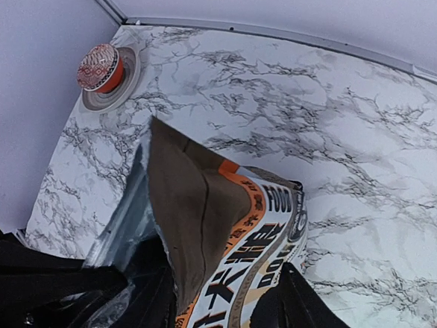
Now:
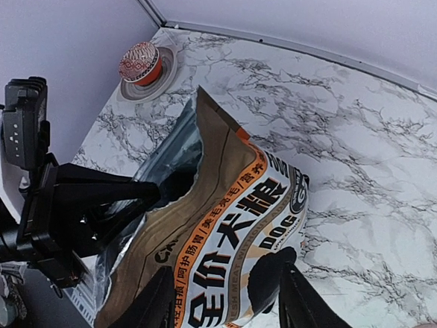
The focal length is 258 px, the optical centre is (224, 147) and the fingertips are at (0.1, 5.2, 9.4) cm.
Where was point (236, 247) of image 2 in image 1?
[230, 299]
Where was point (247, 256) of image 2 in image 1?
[245, 303]
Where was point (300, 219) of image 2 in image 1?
[299, 245]
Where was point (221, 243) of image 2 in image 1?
[213, 303]
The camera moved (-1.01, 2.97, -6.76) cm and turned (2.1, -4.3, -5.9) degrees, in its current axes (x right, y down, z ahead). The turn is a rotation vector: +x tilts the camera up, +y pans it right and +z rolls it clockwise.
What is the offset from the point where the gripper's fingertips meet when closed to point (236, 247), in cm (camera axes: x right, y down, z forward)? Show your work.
Match in image 1: (230, 299)
Lens distortion: too large to triangulate
Depth ≈ 24.5 cm
Right of the camera ≈ 1.2 cm
Down from the camera ≈ 10.0 cm
Offset = (right, down, depth) − fingertips = (1.2, 10.0, 24.5) − (0.1, 5.2, 9.4) = (1.1, 4.8, 15.1) cm
If I closed now, would that point be between the fingertips? no
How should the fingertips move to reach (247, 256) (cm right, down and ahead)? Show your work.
Match in image 1: (245, 303)
Lens distortion: too large to triangulate
Depth ≈ 26.4 cm
Right of the camera ≈ 2.5 cm
Down from the camera ≈ 11.9 cm
Offset = (right, down, depth) − fingertips = (2.5, 11.9, 26.4) − (0.1, 5.2, 9.4) = (2.4, 6.7, 17.0) cm
If I closed now, would that point be between the fingertips? no
